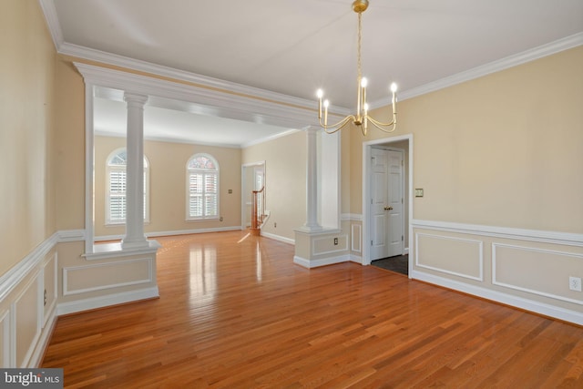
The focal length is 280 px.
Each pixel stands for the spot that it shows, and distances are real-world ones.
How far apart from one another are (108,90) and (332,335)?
11.8 feet

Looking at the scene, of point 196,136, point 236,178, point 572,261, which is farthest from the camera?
point 236,178

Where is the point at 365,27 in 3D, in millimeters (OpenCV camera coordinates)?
(680, -1527, 2602)

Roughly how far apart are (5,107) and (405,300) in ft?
12.7

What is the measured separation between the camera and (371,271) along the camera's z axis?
459 cm

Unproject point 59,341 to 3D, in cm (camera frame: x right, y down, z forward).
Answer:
(-200, 127, 246)

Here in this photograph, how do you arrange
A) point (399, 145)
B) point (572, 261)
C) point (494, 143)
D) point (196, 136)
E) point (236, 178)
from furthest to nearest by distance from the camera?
1. point (236, 178)
2. point (196, 136)
3. point (399, 145)
4. point (494, 143)
5. point (572, 261)

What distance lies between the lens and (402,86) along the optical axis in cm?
401

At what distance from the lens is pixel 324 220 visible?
5426mm

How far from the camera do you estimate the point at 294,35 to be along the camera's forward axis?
273cm

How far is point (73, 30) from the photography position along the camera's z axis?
2.68 m

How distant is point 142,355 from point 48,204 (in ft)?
5.38

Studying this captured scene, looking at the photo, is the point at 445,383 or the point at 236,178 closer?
the point at 445,383

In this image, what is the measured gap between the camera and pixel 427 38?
2785 millimetres

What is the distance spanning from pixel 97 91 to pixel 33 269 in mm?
2175

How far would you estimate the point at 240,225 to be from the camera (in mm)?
9352

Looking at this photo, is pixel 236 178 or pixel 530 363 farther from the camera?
pixel 236 178

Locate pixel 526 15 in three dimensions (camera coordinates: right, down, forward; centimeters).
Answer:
(200, -152, 242)

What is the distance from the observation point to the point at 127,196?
336 cm

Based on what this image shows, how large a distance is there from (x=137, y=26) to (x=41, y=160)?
4.73 feet

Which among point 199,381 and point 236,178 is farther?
point 236,178

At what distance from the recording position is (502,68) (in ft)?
10.8

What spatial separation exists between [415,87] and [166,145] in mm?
6716
